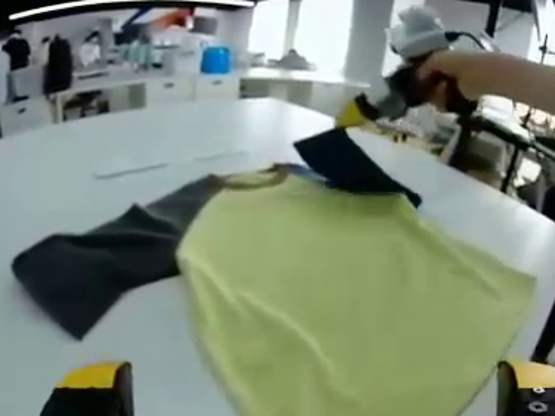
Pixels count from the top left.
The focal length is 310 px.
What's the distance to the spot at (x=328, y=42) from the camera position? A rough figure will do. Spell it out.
Seventeen feet
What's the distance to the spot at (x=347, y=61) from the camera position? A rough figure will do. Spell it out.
Fourteen feet
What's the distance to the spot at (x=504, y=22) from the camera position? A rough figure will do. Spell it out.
Ten feet
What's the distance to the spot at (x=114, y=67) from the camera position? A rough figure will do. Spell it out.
Sixteen feet
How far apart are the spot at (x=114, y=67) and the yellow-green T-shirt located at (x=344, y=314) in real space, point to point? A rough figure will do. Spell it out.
Twenty feet
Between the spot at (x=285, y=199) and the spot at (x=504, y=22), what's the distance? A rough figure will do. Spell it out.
Seventeen feet
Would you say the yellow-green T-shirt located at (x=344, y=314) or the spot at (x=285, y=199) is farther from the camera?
The spot at (x=285, y=199)
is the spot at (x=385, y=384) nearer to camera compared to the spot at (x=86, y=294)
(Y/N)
Y
